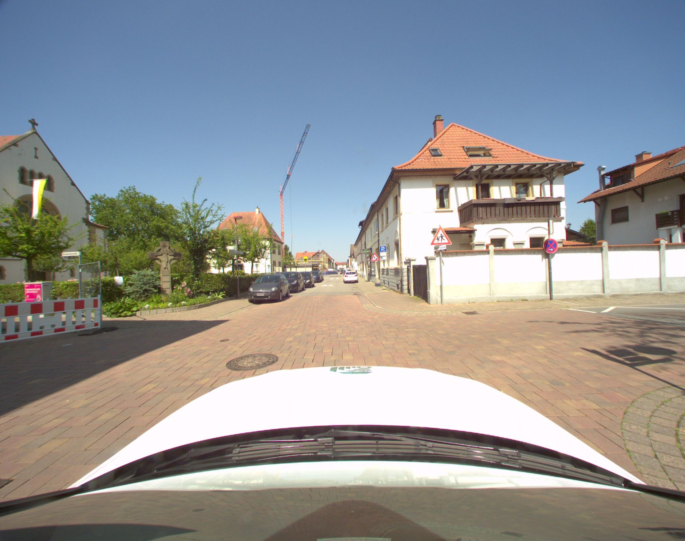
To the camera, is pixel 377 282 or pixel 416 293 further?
pixel 377 282

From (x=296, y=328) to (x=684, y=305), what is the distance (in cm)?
1216

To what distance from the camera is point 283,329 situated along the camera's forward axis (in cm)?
664

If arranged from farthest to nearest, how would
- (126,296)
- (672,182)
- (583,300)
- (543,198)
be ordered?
(672,182), (543,198), (126,296), (583,300)

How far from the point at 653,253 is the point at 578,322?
7.83 meters

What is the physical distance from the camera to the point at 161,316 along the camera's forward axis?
388 inches

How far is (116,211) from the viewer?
52258 mm

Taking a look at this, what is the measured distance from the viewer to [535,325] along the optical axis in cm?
622

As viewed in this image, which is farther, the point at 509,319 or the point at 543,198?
the point at 543,198

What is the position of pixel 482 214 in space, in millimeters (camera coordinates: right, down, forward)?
(6770, -2698, 12793)

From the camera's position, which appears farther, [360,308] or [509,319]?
[360,308]

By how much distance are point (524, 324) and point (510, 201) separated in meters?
8.68

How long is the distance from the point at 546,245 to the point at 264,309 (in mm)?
11678

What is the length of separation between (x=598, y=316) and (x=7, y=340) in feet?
49.3

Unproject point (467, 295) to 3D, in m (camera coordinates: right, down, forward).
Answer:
(4.71, 1.04, 10.07)

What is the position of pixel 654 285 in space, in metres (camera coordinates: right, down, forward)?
(12.29, 0.64, 10.24)

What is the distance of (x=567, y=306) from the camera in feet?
29.1

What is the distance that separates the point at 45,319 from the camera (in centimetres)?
979

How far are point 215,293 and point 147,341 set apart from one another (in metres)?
7.76

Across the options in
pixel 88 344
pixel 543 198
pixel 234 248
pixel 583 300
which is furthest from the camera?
pixel 234 248

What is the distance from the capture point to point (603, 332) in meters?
5.24

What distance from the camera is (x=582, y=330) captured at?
552 centimetres

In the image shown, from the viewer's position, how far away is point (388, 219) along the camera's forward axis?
18074mm
